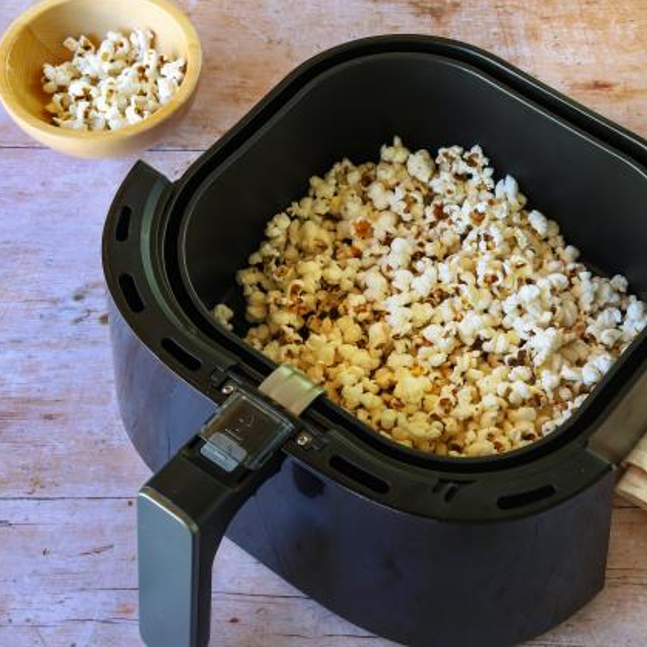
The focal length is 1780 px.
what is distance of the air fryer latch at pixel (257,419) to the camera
808 mm
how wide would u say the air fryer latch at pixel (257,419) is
37 mm
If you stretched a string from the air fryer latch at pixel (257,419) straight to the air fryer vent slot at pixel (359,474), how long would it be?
53 mm
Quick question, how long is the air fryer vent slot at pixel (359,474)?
30 mm
